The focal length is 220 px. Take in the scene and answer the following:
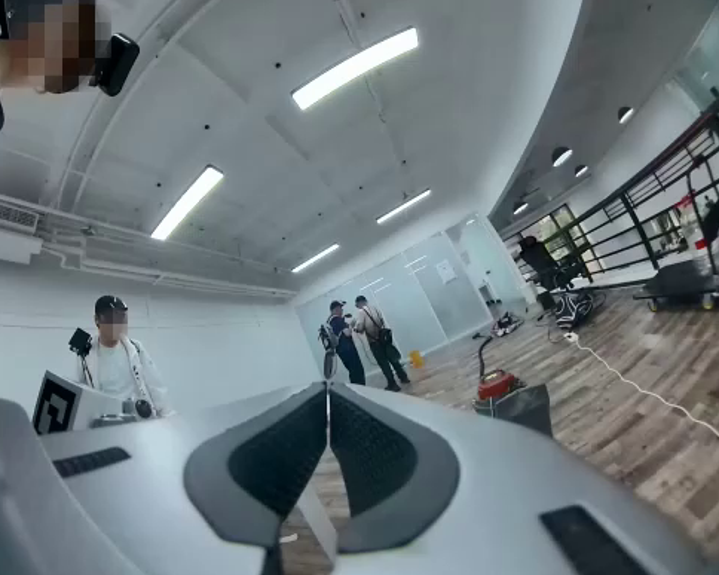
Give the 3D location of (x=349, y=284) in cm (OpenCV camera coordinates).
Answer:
(-24.9, -7.8, 588.9)

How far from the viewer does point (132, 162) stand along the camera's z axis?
67.75 inches

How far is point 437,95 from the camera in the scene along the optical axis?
3.007m

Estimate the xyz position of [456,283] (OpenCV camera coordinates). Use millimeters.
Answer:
(2282, -97, 5156)

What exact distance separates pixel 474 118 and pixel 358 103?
2004 millimetres

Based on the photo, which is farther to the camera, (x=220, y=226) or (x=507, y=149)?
(x=220, y=226)

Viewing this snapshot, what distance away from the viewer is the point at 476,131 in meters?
3.343

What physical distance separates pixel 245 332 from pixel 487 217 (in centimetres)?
620.9

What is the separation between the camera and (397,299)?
551.3cm

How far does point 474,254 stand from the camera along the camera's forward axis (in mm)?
5415

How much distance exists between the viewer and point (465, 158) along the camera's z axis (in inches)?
170.71

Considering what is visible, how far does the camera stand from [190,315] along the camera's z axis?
10.787 feet

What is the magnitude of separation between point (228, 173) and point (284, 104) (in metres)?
1.315

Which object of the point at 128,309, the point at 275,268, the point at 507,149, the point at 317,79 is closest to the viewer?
the point at 317,79

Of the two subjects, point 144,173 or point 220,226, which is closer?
point 144,173

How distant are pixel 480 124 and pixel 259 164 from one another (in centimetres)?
368.5

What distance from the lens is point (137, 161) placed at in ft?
5.728

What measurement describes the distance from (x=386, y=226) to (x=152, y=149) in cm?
509.5

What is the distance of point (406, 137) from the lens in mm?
3773

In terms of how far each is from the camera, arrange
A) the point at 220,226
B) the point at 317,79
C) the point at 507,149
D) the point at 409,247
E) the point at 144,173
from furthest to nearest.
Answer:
1. the point at 409,247
2. the point at 220,226
3. the point at 507,149
4. the point at 144,173
5. the point at 317,79

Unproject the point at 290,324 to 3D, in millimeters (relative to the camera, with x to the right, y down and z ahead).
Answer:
(-1872, 1030, 5893)

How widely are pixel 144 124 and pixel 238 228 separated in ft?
8.803

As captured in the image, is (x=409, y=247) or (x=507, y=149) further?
(x=409, y=247)
